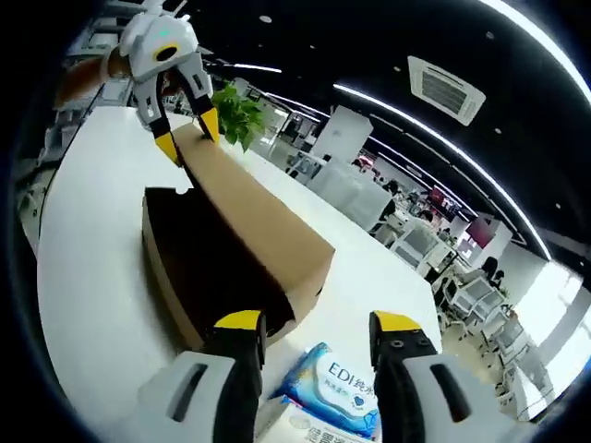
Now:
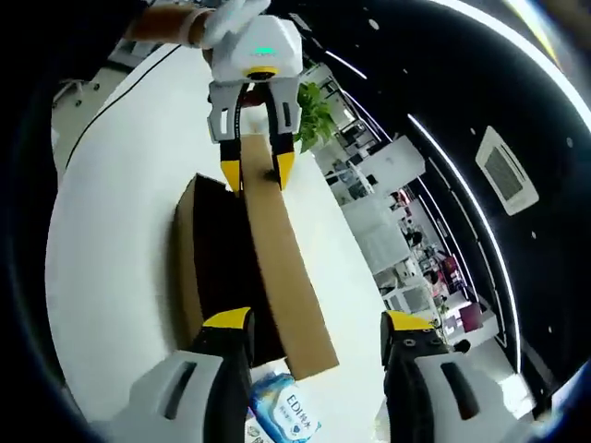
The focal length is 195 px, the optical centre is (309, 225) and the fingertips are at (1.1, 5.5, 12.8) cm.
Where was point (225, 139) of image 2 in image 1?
[154, 120]
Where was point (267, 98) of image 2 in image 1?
[180, 81]
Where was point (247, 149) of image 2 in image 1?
[177, 131]
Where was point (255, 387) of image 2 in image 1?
[289, 374]
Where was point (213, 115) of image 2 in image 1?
[140, 108]
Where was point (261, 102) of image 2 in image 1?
[177, 89]
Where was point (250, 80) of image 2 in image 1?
[162, 66]
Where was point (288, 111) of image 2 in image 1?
[199, 80]
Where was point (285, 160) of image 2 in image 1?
[210, 117]
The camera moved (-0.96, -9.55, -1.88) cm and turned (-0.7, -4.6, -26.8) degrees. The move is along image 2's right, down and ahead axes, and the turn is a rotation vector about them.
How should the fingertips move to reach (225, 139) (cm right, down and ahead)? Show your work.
Same point in image 1: (154, 120)
Lens distortion: too large to triangulate
Depth by eye ≈ 17.3 cm
Right of the camera ≈ -8.5 cm
Down from the camera ≈ -8.8 cm
From the fingertips = (right, down, depth) - fingertips = (-8.5, -8.8, 17.3) - (1.1, 5.5, 12.8) = (-9.6, -14.3, 4.5) cm
Between the fingers? no
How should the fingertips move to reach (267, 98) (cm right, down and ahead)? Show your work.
Same point in image 1: (180, 81)
Lens distortion: too large to triangulate
Depth by eye ≈ 18.0 cm
Right of the camera ≈ -4.6 cm
Down from the camera ≈ -14.1 cm
From the fingertips = (right, down, depth) - fingertips = (-4.6, -14.1, 18.0) - (1.1, 5.5, 12.8) = (-5.7, -19.6, 5.2) cm
Between the fingers? no
